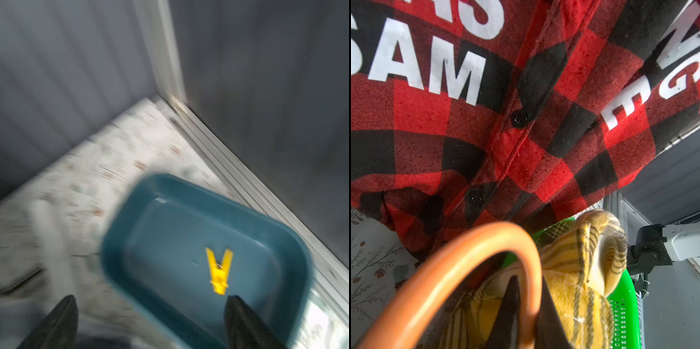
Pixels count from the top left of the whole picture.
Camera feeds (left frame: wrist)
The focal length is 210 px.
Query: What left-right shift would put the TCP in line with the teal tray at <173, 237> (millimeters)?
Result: right by 27
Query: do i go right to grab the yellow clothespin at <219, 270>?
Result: Yes
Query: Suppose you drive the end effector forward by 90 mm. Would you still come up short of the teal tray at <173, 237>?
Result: Yes
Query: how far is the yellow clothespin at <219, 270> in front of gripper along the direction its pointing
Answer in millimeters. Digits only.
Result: 156
